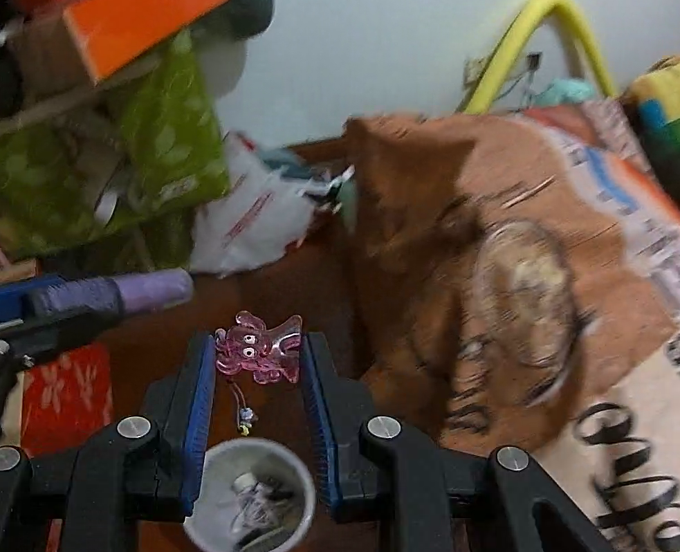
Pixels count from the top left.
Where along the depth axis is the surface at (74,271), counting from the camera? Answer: ~80.6 cm
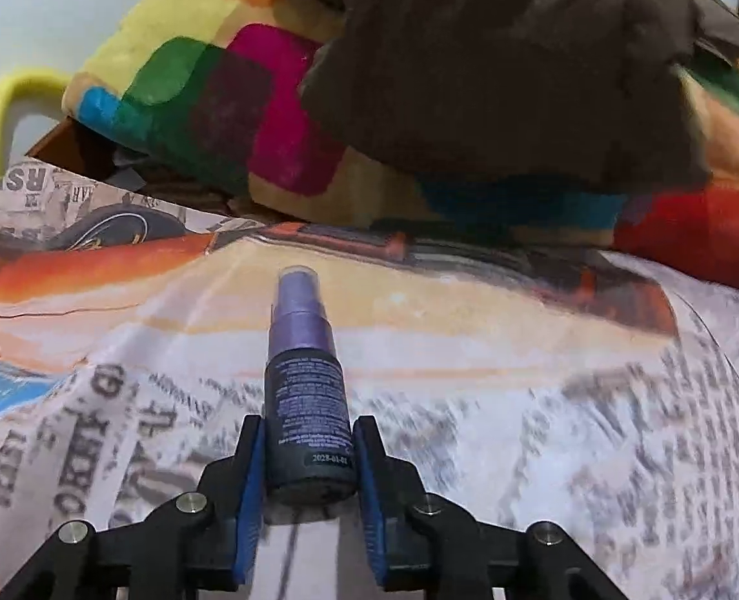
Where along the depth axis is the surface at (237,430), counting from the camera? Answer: ~11.9 cm
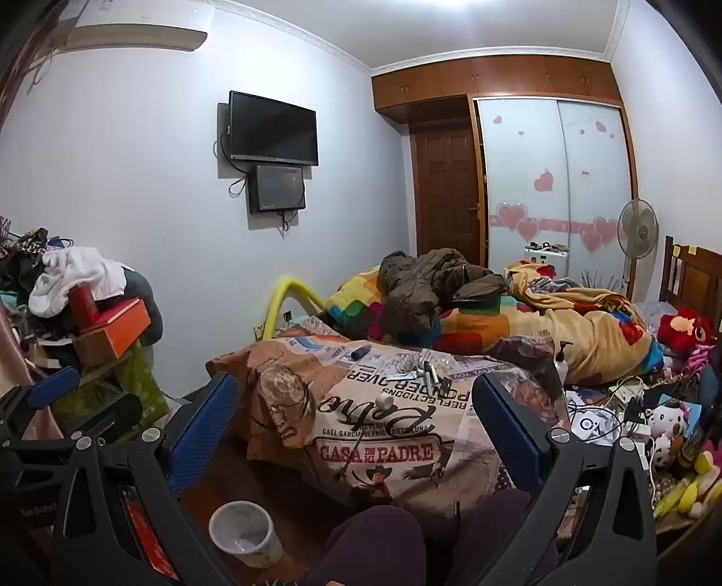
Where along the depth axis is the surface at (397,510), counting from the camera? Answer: ~34.2 cm
